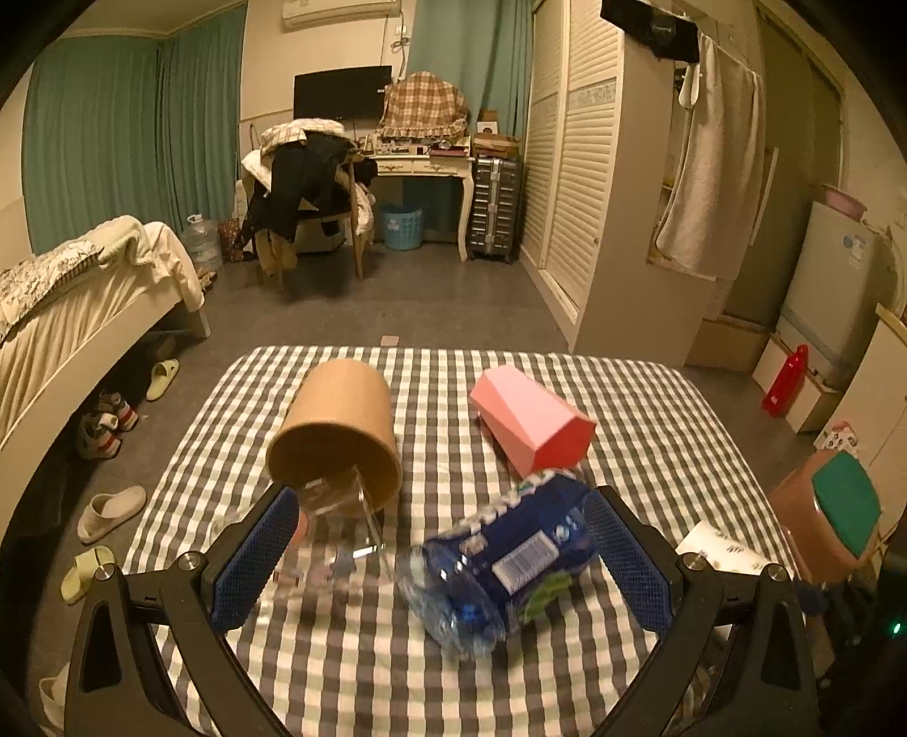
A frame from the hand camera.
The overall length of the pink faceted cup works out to 10.8 centimetres.
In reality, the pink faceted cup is 6.0 centimetres wide.
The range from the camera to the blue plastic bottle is 14.6 centimetres.
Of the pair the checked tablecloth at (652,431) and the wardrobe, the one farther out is the wardrobe.
